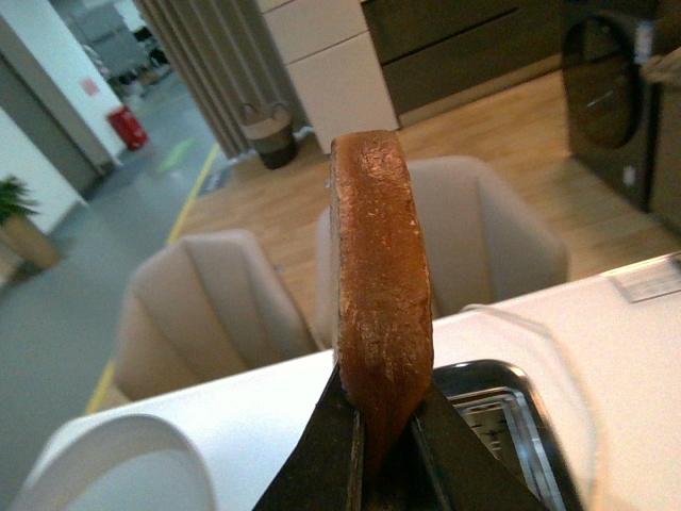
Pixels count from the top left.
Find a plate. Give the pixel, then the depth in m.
(108, 468), 0.328 meters
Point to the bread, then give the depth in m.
(382, 289), 0.082 meters
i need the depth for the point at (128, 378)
approx. 0.927 meters
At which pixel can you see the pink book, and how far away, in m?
not in this picture
